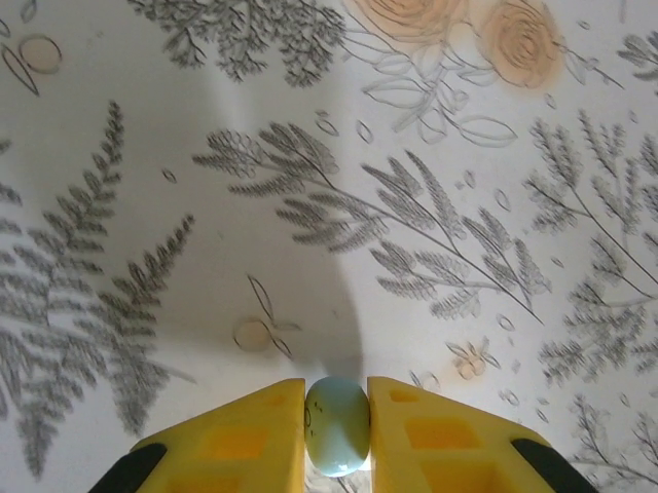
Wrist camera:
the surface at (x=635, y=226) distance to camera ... 139 millimetres
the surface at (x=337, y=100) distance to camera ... 102 millimetres
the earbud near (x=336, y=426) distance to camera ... 87 millimetres
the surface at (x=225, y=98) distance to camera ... 93 millimetres
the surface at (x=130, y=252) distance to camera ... 87 millimetres
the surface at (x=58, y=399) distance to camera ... 82 millimetres
